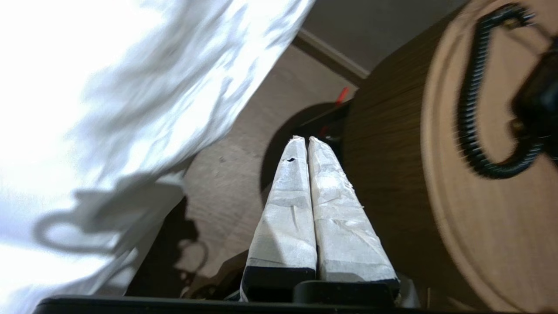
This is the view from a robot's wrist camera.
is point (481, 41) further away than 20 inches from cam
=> Nope.
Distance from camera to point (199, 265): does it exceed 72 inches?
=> Nope.
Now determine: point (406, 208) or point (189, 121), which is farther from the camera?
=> point (406, 208)
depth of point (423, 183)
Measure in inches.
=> 10.2
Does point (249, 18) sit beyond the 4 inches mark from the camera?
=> Yep.
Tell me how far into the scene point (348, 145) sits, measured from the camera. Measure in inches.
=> 15.5
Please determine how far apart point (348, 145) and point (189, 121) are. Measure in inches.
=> 9.7
